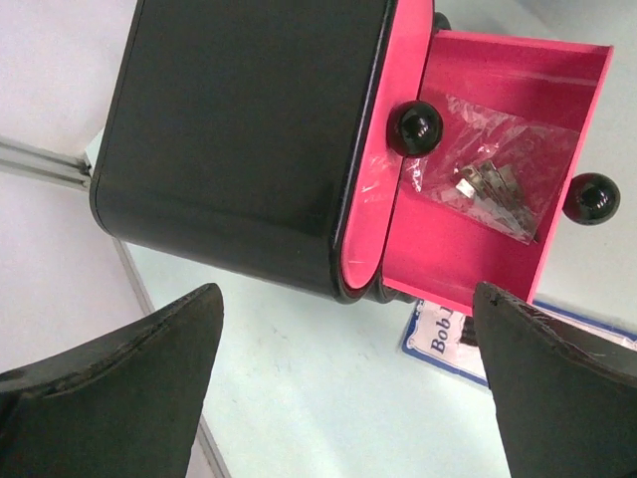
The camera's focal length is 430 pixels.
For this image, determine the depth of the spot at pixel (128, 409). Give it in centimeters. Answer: About 8.9 cm
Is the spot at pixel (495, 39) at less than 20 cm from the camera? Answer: No
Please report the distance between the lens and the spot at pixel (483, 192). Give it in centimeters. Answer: About 27.6 cm
